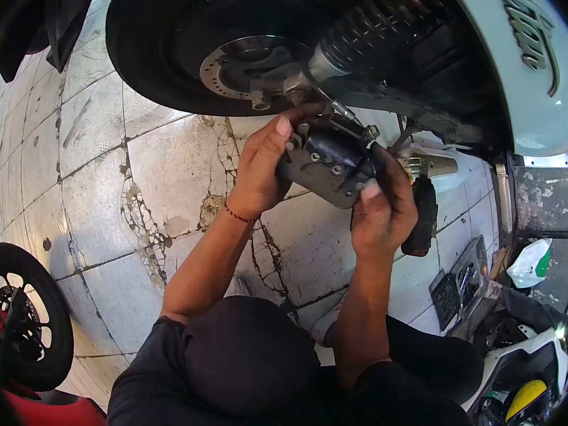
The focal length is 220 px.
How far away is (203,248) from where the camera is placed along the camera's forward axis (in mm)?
275

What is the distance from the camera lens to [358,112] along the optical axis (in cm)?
62.7

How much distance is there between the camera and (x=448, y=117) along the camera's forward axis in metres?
0.287

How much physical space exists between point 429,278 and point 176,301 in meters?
0.856

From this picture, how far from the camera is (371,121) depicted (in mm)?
643

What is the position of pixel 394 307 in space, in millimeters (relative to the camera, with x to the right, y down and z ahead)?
(406, 351, 679)

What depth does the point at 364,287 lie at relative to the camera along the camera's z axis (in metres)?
0.256

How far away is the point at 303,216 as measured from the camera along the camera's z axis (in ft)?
1.906

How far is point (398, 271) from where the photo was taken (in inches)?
26.45

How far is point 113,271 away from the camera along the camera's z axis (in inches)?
18.36

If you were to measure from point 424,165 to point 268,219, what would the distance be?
397 mm

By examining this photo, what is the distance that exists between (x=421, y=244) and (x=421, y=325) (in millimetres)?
629

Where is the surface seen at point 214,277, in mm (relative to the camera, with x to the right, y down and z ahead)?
(-94, 87, 278)

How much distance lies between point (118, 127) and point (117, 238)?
31.6cm

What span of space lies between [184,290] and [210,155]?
1.170 ft

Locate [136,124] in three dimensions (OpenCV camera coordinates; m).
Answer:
(-0.414, -0.248, 0.477)

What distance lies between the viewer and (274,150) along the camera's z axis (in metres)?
0.187
